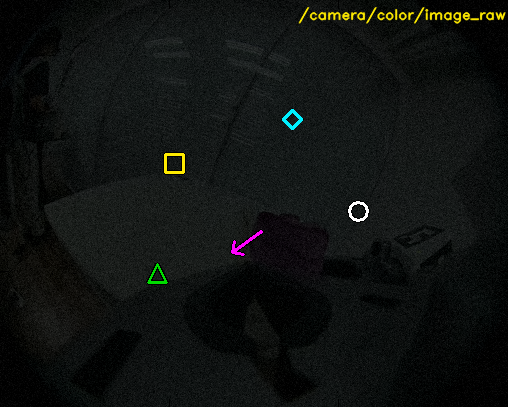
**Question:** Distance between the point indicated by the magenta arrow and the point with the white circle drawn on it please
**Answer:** 97.5 cm

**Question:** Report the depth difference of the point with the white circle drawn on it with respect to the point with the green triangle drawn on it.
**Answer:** 61.5 cm

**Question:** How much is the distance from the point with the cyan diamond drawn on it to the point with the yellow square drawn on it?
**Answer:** 69.4 cm

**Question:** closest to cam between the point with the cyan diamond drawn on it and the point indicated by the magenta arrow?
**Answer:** the point indicated by the magenta arrow

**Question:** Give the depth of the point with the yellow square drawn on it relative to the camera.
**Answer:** 58.7 cm

